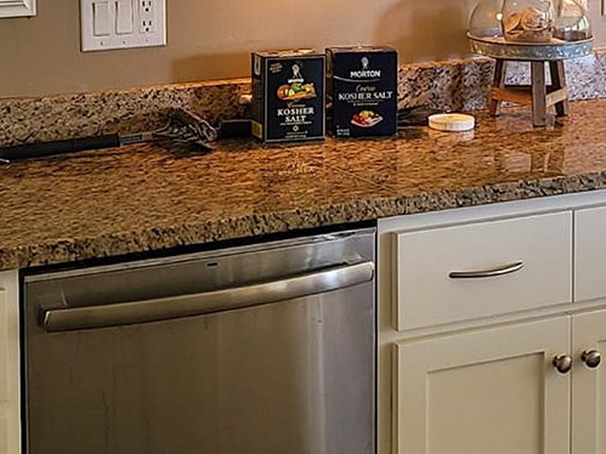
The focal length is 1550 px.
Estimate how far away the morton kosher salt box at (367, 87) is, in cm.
281.8
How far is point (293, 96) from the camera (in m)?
2.752
